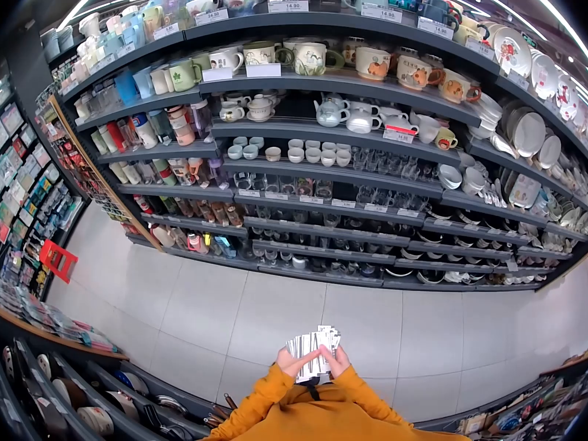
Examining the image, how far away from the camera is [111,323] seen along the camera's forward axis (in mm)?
1389

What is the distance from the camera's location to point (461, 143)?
66.0cm

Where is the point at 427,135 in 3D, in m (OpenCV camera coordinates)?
(0.438, -0.279, 0.605)

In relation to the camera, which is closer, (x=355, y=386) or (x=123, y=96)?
(x=355, y=386)

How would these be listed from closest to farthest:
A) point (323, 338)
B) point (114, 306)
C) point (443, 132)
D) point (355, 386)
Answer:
point (355, 386) < point (323, 338) < point (443, 132) < point (114, 306)

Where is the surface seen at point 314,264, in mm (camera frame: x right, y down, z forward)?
(134, 289, 1462)

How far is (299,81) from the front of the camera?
0.695 meters

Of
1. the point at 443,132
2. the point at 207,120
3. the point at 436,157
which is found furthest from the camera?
the point at 207,120

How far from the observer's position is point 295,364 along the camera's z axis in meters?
0.415

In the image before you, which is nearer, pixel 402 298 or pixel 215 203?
pixel 215 203

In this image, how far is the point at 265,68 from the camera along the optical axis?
0.527m

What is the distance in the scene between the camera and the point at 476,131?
0.546 meters

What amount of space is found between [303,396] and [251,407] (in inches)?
7.98

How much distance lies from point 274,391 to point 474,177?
3.474ft

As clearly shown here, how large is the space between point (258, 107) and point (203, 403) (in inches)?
63.05

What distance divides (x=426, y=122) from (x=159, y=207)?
155.4cm

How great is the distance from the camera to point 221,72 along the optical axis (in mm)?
542

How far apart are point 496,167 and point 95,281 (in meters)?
3.406

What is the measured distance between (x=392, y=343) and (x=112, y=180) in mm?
2192

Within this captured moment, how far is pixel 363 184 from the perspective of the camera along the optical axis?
94.0 cm

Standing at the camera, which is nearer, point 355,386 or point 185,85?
point 355,386

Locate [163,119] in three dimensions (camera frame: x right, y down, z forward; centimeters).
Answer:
(-56.9, -44.9, 79.7)

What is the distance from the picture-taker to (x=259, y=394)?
36.1 centimetres
